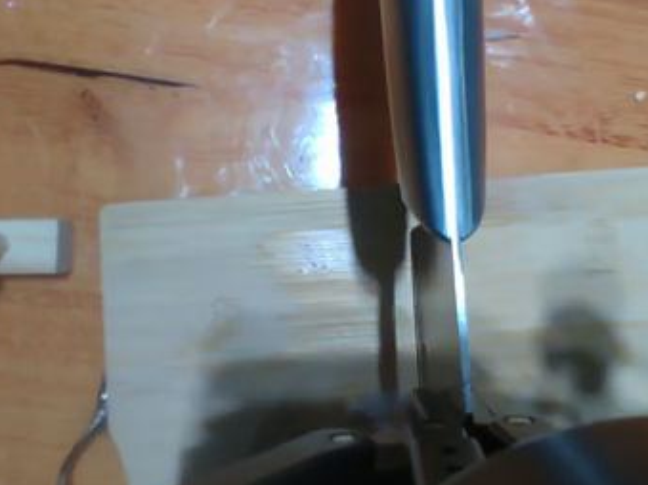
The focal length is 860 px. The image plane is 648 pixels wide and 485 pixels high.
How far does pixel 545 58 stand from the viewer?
1.068 ft

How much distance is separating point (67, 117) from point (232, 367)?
0.366 feet

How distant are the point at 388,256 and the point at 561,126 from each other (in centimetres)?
8.4

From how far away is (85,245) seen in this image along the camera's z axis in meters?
0.318

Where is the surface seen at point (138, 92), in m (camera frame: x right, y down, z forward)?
(-0.069, -0.056, 0.320)

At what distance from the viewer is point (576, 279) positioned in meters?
0.306

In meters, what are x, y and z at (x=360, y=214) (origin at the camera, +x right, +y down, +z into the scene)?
(0.013, -0.010, 0.305)

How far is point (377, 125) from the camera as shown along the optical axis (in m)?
0.323

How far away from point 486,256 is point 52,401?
16.6 cm

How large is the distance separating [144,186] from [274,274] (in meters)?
0.061

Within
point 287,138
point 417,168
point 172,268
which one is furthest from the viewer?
point 287,138

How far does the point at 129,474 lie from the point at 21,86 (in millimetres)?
146

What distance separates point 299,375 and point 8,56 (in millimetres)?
160

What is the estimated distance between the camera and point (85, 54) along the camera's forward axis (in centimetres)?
31.9

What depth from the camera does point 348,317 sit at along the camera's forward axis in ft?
0.999

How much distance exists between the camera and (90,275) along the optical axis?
318mm

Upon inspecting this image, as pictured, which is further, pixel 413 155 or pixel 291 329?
pixel 291 329

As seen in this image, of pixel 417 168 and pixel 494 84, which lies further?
pixel 494 84

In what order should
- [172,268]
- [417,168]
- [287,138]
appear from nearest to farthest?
[417,168], [172,268], [287,138]

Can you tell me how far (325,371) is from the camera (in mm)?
304

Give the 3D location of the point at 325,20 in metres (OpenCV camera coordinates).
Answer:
(0.001, -0.084, 0.323)

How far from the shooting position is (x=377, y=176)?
1.058ft

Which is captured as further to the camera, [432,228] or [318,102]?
[318,102]
